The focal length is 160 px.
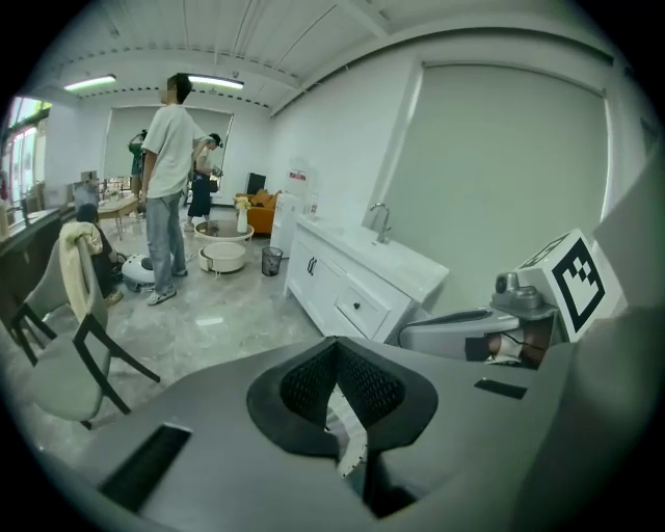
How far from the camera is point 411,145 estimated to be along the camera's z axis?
3.588 ft

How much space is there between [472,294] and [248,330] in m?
1.62

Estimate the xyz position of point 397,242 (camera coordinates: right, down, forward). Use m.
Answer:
(0.491, -0.158, 1.167)

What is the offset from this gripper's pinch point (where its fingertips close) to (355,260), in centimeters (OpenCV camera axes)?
(10.0, -6.7, 66.6)

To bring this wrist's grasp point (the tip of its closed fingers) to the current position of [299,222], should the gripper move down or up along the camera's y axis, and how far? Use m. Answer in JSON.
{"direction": "up", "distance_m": 0.350}

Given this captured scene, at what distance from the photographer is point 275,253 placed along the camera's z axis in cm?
179.1

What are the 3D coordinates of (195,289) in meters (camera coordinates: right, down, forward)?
(-1.304, 0.251, 1.194)

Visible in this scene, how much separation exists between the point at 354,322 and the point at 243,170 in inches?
201.41

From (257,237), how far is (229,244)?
3.224 feet

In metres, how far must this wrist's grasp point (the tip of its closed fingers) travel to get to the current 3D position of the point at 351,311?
0.75

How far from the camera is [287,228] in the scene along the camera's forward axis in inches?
81.18

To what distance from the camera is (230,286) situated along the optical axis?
1404 millimetres

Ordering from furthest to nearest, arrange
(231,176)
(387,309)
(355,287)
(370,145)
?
1. (231,176)
2. (370,145)
3. (355,287)
4. (387,309)

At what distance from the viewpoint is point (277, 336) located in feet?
3.60

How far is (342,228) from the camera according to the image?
135.5 cm

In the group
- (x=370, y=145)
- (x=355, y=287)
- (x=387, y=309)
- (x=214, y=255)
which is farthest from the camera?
(x=214, y=255)

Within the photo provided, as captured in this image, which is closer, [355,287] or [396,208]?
[355,287]

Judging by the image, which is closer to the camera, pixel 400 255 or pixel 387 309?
pixel 387 309

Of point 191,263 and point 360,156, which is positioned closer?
point 360,156

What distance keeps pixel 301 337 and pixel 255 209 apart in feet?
7.03

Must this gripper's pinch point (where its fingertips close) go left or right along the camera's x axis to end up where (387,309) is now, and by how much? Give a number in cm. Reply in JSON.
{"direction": "right", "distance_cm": 22.4}

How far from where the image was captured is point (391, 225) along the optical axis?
132.3 cm

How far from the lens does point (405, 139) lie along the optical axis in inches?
44.28

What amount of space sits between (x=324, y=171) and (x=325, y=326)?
5.612 feet

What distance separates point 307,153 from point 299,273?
1933 mm

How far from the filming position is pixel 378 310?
690 mm

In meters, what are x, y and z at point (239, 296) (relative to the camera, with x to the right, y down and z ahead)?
(-0.884, 0.316, 1.326)
